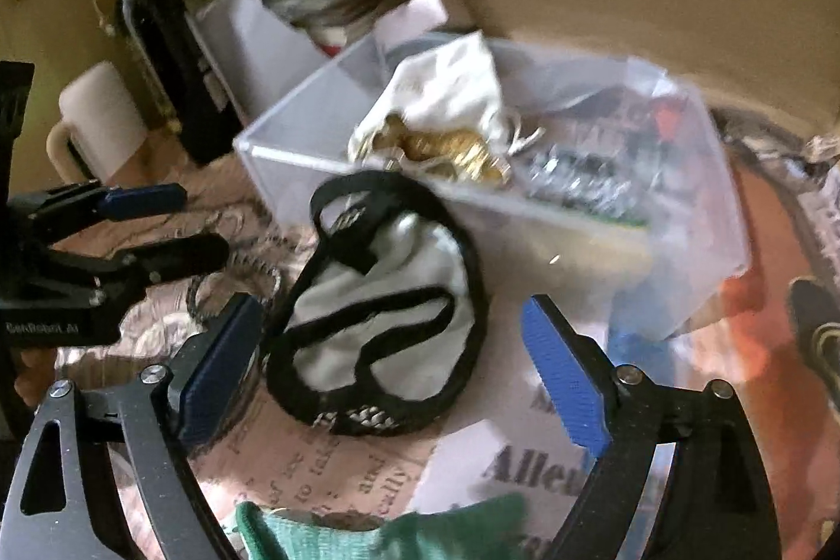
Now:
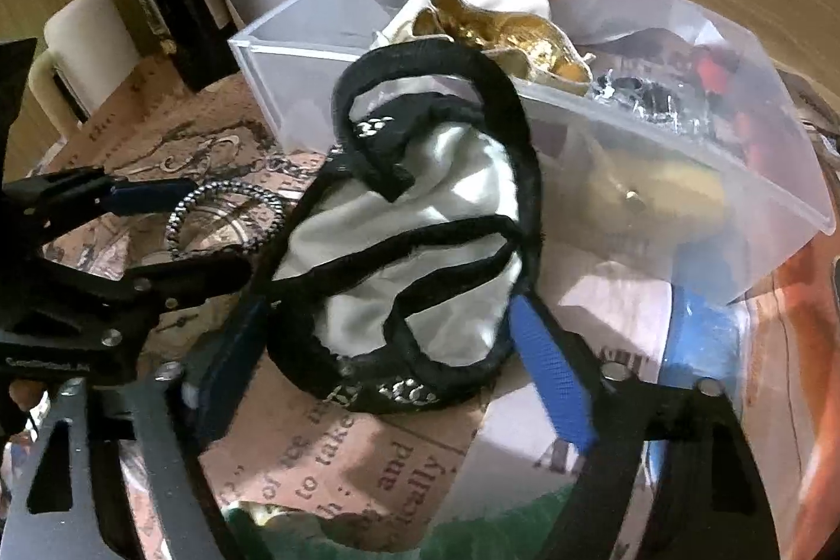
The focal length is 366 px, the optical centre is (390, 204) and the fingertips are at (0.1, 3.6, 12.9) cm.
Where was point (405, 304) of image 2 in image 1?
[369, 354]
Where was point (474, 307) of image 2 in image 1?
[434, 354]
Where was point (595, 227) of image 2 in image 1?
[540, 284]
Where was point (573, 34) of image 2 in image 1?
[530, 105]
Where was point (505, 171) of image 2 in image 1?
[453, 247]
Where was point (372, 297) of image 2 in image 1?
[344, 348]
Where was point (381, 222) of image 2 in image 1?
[356, 292]
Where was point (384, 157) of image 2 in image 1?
[360, 240]
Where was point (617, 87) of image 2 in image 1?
[559, 160]
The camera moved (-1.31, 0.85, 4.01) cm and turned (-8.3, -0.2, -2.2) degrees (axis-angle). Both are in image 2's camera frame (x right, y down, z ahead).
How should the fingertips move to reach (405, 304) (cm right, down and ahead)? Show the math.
Match in image 1: (369, 354)
Lens distortion: too large to triangulate
Depth ~ 10.5 cm
Right of the camera = (x - centre x) * depth / focal length = (405 - 390) * 10.5 / 366 = 0.4 cm
Down from the camera = (y - centre y) * depth / focal length = (304 - 204) * 10.5 / 366 = 2.9 cm
From the fingertips = (right, down, depth) - fingertips = (0.4, 2.9, 10.5) - (0.1, 3.6, 12.9) = (0.3, -0.7, -2.4) cm
Between the fingers? maybe
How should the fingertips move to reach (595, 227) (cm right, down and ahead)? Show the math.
Match in image 1: (540, 284)
Lens distortion: too large to triangulate
Depth ~ 12.5 cm
Right of the camera ~ 7.9 cm
Down from the camera ~ 0.9 cm
From the fingertips = (right, down, depth) - fingertips = (7.9, 0.9, 12.5) - (0.1, 3.6, 12.9) = (7.8, -2.7, -0.4) cm
Between the fingers? no
